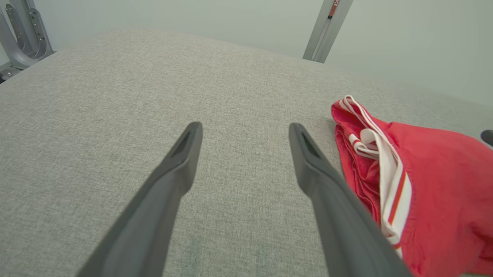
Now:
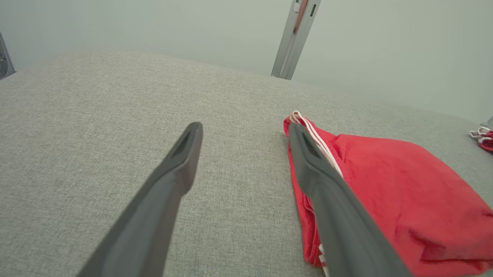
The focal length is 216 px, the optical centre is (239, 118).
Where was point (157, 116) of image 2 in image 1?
[201, 96]
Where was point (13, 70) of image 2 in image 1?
[51, 49]
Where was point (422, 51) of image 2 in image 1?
[471, 37]
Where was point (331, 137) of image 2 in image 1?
[384, 125]
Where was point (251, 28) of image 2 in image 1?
[285, 9]
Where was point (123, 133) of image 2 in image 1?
[171, 111]
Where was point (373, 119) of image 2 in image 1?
[421, 109]
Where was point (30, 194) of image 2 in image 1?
[88, 166]
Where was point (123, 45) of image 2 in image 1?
[154, 26]
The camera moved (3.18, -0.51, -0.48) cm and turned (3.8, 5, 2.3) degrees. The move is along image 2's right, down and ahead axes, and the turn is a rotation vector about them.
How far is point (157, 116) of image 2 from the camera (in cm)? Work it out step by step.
Same point in image 1: (201, 96)
Lens distortion: small
Corrected for the turn = (201, 96) rotated by (-3.8, -5, -2.3) degrees = (181, 112)
Disparity in x = 181 - 157 = 24 px
Pixels from centre = 181 - 239 = -58 px
Depth = (focal length * move right - pixels from centre * move ahead) / disparity = (216 * 3.18 - (-58) * (-0.48)) / 24 = (686.88 - 27.84) / 24 = 659.04 / 24 = 27.5 cm
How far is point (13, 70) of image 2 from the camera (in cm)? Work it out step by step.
Same point in image 1: (51, 49)
Lens distortion: too large to triangulate
Estimated depth: about 79.0 cm
